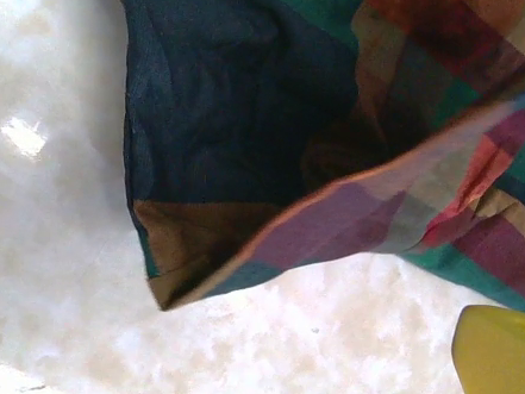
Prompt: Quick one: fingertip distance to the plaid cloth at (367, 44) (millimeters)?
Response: 206 millimeters

